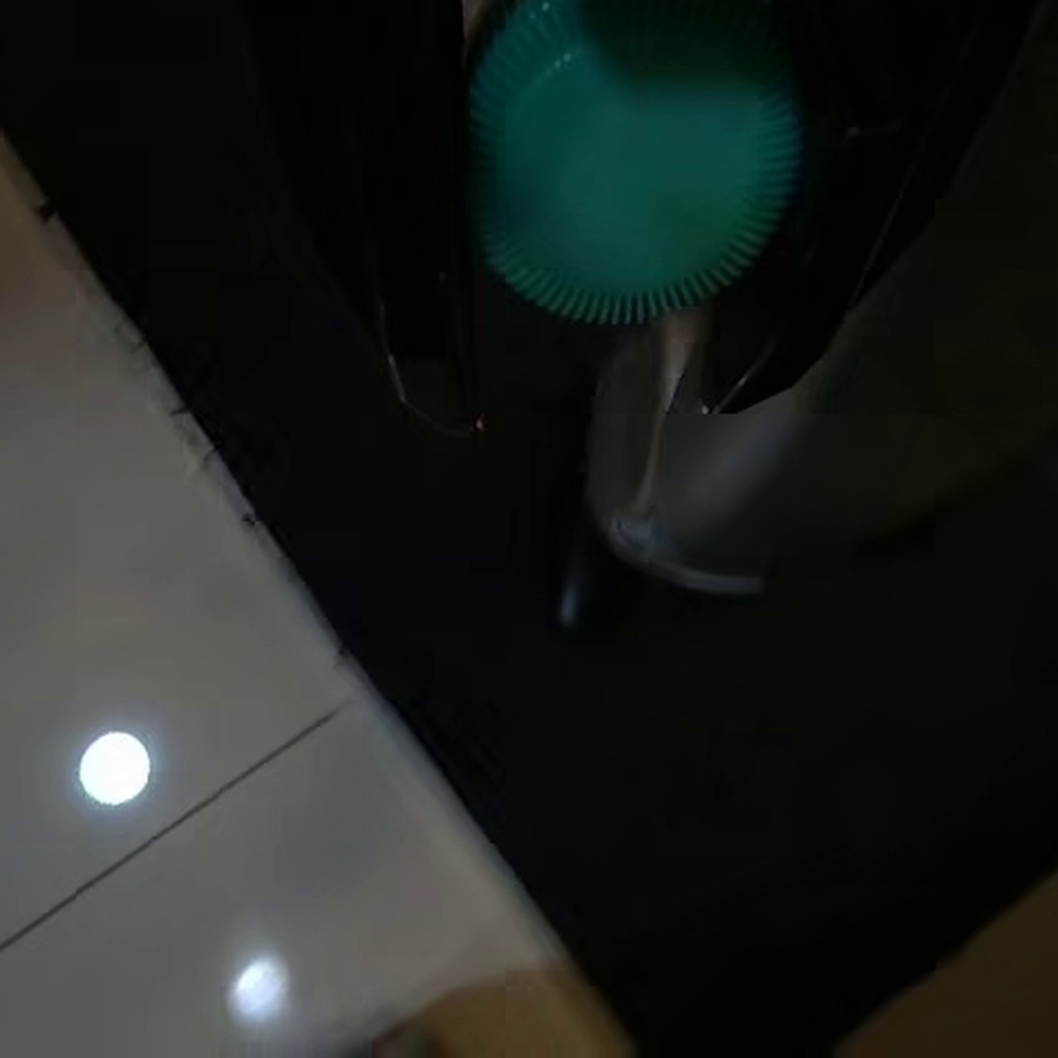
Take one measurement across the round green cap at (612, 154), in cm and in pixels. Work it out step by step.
Actual span ≈ 2.9 cm
Endpoints: (466, 154), (804, 154)
Span in pixels = 804 − 466 = 338 px
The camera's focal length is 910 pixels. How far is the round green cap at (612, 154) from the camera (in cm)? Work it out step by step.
Distance from the camera = focal length × actual span ÷ span in pixels = 910 × 2.9 ÷ 338 = 7.8 cm
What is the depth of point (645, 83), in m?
0.075
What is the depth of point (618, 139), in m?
0.078
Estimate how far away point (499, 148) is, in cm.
7.8
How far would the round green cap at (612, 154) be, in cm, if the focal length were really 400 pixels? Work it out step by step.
Distance from the camera = focal length × actual span ÷ span in pixels = 400 × 2.9 ÷ 338 = 3.4 cm
